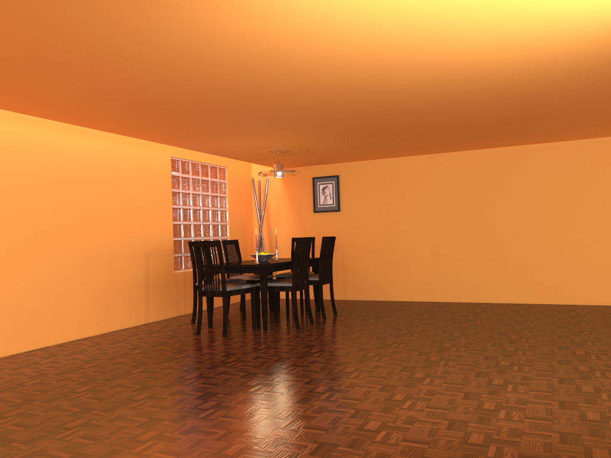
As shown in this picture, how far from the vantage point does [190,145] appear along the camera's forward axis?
5.04m

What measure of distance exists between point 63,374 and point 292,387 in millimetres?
1509

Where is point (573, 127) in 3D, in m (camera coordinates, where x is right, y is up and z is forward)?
(2.45, 0.92, 4.83)

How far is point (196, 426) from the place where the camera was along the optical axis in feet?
7.49

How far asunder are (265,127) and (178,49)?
6.08 ft

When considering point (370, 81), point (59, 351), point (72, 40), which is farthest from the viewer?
point (59, 351)

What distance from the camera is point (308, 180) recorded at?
682 centimetres

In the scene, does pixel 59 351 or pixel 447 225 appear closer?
pixel 59 351

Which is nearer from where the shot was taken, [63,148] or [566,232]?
[63,148]

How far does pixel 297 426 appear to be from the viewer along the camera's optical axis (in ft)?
7.36

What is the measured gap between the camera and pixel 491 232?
587 cm

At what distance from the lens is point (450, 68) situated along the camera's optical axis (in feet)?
9.69

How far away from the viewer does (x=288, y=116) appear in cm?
398

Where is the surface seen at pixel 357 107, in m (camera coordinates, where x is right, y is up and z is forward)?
(0.37, 0.87, 3.78)

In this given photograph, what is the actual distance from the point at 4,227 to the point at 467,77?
3.41m

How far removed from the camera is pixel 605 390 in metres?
2.60

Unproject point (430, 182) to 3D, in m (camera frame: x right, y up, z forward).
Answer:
(1.45, 0.54, 6.16)

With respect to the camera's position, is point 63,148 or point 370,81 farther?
point 63,148

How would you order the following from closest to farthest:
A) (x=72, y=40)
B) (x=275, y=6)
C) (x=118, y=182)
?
(x=275, y=6) < (x=72, y=40) < (x=118, y=182)

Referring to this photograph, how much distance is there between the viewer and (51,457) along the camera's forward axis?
78.9 inches

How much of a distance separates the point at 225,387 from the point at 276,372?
39cm

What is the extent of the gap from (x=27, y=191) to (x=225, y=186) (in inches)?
109

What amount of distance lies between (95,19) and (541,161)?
191 inches
